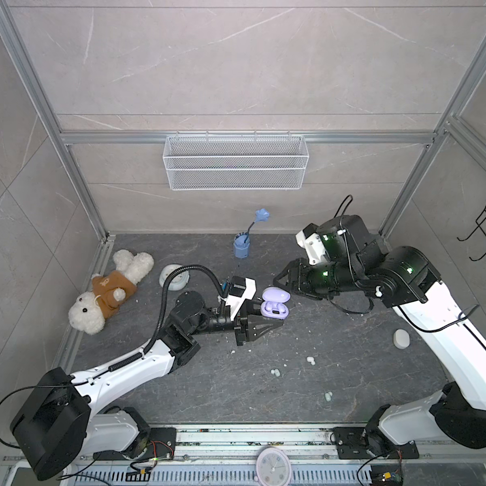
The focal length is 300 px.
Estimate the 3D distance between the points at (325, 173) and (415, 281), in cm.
73.7
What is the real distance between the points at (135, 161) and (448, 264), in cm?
107.7
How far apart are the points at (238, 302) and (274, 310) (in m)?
0.087
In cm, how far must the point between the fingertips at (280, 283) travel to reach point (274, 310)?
6.2
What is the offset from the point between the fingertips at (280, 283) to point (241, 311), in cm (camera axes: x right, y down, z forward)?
-8.6, 5.7, -2.9
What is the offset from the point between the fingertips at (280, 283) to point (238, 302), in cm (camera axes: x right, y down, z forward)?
-9.3, 3.3, -5.9
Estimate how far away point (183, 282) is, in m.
1.039
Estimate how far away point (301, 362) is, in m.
0.889
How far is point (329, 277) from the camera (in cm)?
51.6
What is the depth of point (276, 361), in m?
0.892
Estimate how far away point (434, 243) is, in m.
0.982
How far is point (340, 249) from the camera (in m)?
0.468
